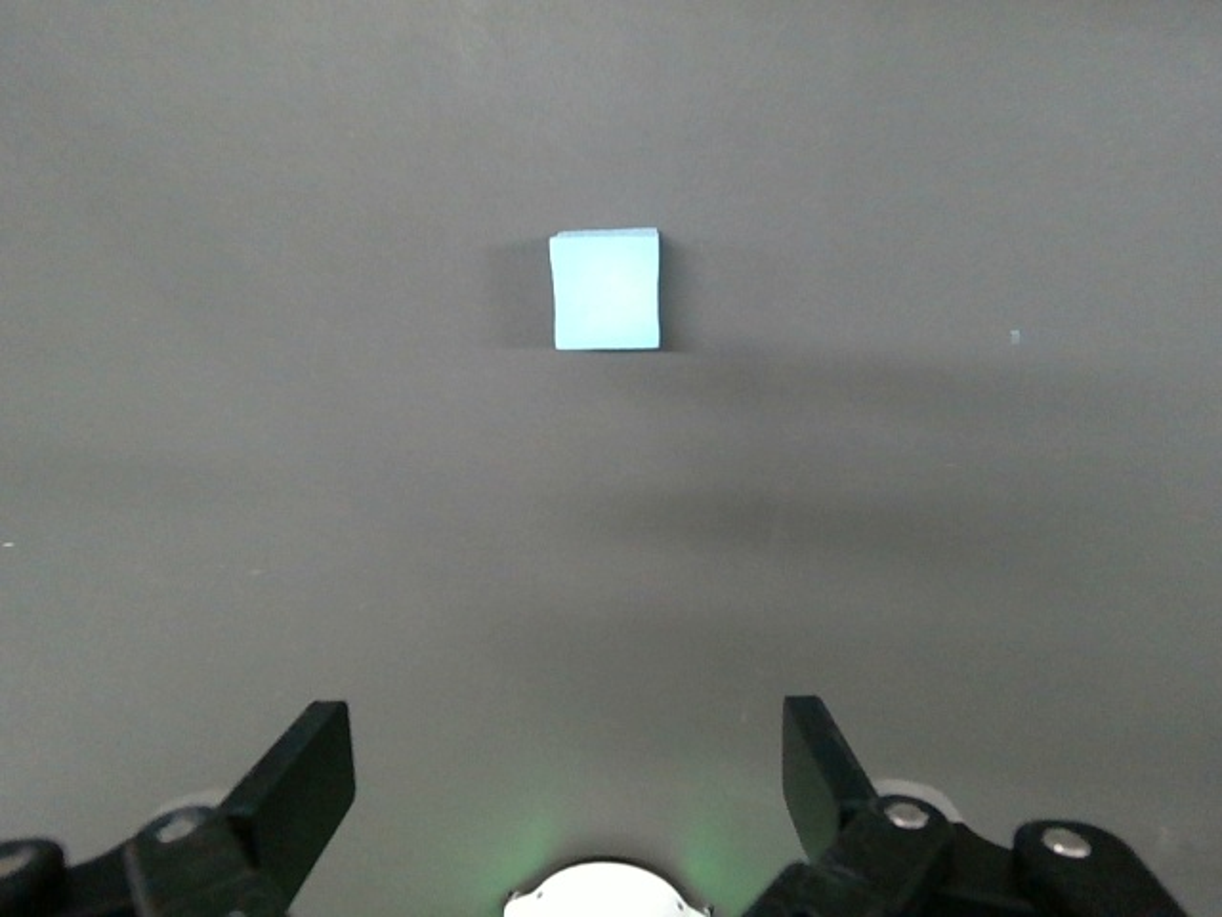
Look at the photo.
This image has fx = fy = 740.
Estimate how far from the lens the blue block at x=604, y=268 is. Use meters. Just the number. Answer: 0.427
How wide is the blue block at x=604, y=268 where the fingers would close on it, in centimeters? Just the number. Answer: 6.0
